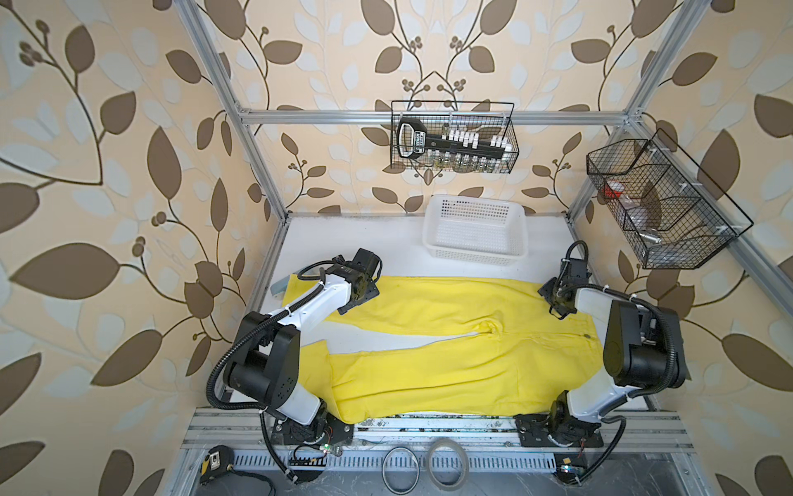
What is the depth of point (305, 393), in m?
0.601
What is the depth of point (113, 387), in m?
0.561
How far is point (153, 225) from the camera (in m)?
0.652
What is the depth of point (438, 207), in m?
1.173
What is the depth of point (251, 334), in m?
0.431
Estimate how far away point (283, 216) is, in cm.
124.9
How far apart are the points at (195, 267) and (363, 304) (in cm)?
44.0
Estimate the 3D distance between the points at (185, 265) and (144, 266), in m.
0.113
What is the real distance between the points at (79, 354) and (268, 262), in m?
0.640
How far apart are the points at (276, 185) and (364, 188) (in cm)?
33.8
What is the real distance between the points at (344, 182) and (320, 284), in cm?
65.4
